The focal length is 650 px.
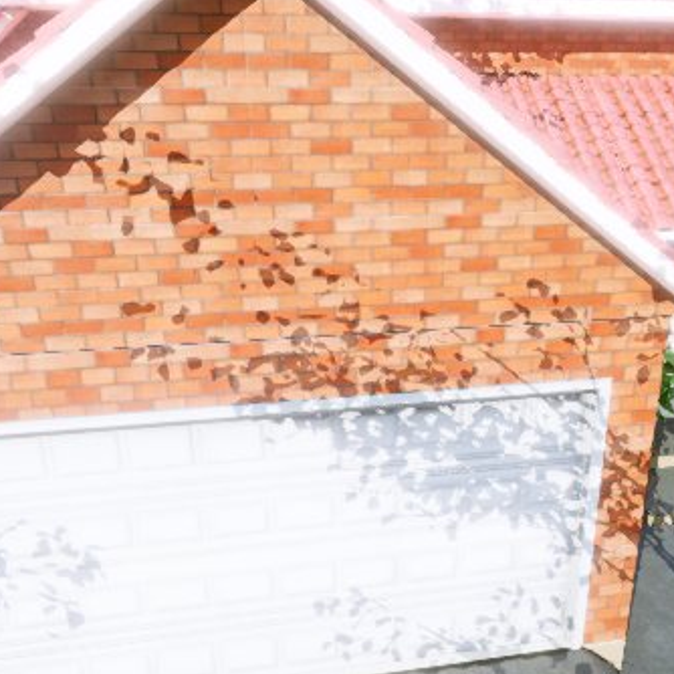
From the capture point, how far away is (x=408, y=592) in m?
5.37

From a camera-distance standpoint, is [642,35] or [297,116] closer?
[297,116]

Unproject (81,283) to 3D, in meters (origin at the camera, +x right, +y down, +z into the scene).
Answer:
(-1.59, -0.34, 4.16)

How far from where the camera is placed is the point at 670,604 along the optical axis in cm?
651

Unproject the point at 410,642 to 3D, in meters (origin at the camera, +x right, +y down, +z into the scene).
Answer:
(0.64, 2.59, 5.54)

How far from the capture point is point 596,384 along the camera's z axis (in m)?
4.76

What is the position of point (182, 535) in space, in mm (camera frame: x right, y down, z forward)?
(-1142, 1480, 4957)

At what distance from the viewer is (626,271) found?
452 cm

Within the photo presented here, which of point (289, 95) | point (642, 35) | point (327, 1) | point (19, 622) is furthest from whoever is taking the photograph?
point (642, 35)

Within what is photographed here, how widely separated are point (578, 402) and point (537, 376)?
1.68ft

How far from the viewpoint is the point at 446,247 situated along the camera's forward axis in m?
4.33

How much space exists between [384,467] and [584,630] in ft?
8.07

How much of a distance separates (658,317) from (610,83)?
263 inches

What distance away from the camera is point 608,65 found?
984cm

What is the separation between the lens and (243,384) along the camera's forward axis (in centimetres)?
450

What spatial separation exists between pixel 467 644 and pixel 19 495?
12.5ft

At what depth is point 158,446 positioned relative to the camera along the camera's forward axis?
15.4 feet

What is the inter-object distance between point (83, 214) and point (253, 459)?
2.05m

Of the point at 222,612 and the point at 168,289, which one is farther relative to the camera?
the point at 222,612

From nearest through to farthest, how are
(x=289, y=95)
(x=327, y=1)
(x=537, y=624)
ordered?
(x=327, y=1) < (x=289, y=95) < (x=537, y=624)

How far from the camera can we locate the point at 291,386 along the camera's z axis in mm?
4539

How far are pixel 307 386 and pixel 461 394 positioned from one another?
43.9 inches

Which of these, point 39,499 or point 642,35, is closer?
point 39,499
